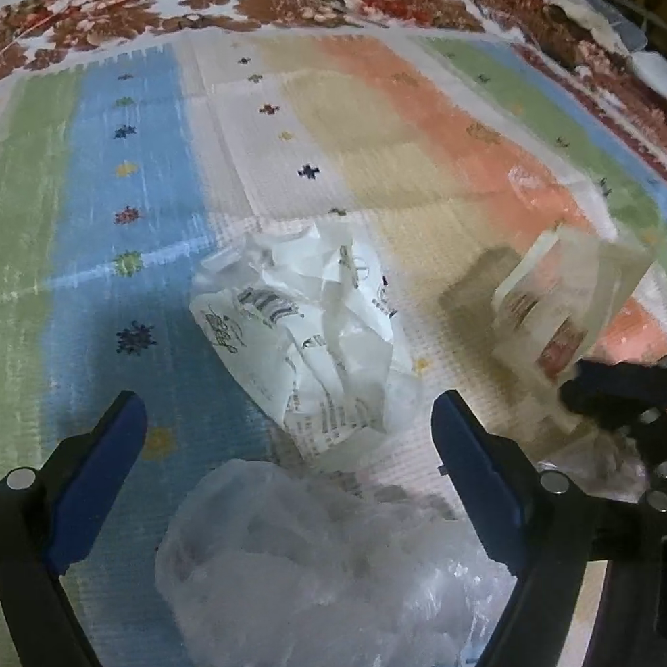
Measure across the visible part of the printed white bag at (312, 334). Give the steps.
Actual span ≈ 8.1 cm
Edge pixels: (226, 368), (386, 306)
Span in pixels = √((386 - 226)² + (368 - 306)²) = 172 px
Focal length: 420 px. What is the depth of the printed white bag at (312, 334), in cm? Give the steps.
Distance = focal length × actual span / span in pixels = 420 × 8.1 / 172 = 19.8 cm
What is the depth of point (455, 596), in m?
0.109
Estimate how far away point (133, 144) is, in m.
0.342
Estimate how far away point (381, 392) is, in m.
0.169
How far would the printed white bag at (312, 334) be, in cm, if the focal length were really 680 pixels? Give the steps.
Distance = focal length × actual span / span in pixels = 680 × 8.1 / 172 = 32.0 cm
